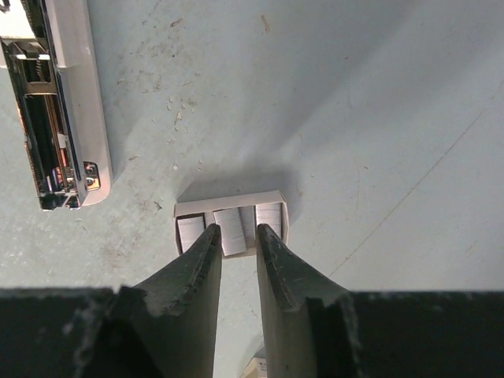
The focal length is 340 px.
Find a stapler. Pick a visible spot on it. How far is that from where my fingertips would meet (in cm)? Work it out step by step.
Where the fingertips would meet: at (237, 230), depth ≈ 14.9 cm
Stapler: at (40, 27), depth ≈ 10.7 cm
Forward = object depth − fingertip depth = 10.7 − 14.9 = -4.2 cm
Right of the fingertips ≈ -6.3 cm
Down from the fingertips ≈ -6.9 cm
Total distance = √(forward² + right² + down²) = √((-4.2)² + (-6.3)² + (-6.9)²) = 10.2 cm
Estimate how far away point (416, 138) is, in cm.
17.6
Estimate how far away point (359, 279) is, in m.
0.214
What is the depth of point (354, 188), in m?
0.184
